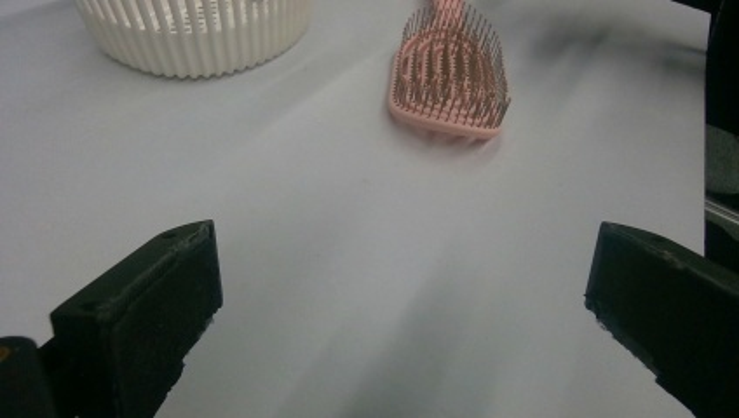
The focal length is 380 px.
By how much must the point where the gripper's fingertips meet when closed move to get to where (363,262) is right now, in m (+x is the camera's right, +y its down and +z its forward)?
(-0.012, 0.017, 0.058)

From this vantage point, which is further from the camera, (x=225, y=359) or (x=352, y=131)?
(x=352, y=131)

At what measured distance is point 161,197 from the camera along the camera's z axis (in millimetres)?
178

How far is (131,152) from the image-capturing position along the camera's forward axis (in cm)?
19.2

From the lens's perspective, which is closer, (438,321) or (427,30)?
(438,321)

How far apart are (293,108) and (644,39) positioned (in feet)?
1.160

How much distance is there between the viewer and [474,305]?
0.166 m

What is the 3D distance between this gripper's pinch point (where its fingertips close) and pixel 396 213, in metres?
0.078

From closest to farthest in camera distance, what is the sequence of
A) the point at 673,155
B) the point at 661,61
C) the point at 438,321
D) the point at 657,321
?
the point at 657,321, the point at 438,321, the point at 673,155, the point at 661,61

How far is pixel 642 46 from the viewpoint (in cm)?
35.3

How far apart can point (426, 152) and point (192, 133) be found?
0.430 feet

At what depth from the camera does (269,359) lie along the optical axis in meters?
0.141

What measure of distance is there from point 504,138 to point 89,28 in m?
0.257

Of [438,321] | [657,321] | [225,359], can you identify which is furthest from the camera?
[438,321]

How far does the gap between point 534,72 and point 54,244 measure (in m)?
0.322

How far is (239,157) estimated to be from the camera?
0.200 m

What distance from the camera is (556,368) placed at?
0.504 feet

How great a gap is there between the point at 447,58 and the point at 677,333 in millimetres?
235

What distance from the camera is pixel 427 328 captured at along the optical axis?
0.157 meters

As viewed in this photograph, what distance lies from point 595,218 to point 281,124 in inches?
7.28

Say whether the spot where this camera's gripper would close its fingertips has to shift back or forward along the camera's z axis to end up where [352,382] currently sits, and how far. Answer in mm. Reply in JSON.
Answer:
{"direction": "forward", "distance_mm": 27}

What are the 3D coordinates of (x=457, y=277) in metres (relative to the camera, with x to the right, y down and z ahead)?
(0.040, 0.031, 0.174)

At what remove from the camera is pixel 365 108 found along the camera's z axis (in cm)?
24.0

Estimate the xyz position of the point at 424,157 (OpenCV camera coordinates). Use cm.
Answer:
(3.2, -3.0, 21.9)

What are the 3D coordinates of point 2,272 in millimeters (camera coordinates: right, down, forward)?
(-144, 25, 147)

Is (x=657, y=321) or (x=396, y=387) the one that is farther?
(x=396, y=387)

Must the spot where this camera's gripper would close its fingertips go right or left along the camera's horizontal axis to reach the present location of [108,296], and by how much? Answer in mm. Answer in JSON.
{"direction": "left", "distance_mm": 50}
